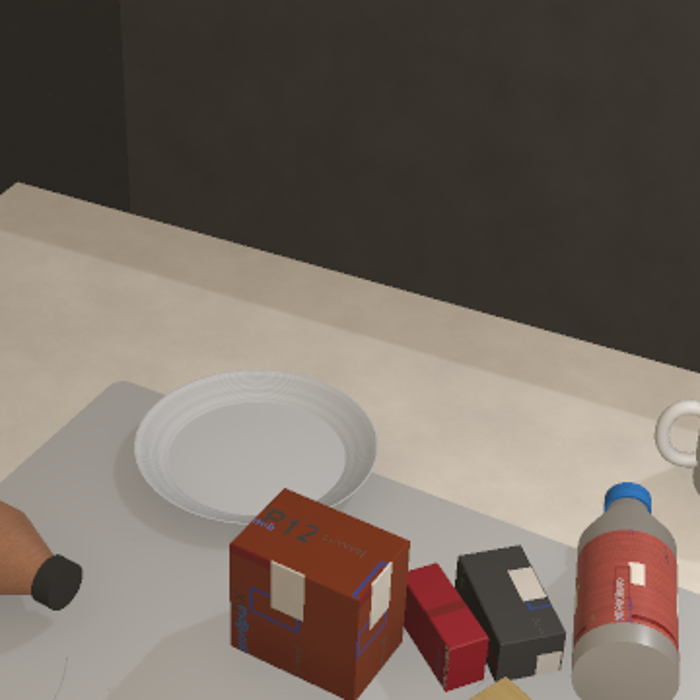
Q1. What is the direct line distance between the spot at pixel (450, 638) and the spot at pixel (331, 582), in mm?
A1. 83

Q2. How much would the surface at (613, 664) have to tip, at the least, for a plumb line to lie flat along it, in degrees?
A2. 0

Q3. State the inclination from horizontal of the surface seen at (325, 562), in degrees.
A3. 0

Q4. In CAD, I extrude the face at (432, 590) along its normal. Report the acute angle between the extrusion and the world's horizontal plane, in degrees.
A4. 90

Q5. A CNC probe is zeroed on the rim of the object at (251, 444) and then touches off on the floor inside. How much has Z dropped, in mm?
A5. 12

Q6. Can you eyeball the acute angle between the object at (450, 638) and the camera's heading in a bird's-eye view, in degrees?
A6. 25

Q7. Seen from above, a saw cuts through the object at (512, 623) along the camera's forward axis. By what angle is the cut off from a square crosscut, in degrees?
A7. 75

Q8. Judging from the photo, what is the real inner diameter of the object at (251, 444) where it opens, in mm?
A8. 160

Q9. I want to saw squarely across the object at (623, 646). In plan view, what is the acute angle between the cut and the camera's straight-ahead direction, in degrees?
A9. 81

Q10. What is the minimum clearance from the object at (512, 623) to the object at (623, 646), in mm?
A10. 4

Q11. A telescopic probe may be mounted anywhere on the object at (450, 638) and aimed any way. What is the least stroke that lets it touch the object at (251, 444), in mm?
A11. 88

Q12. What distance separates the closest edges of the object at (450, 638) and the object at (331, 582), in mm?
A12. 6

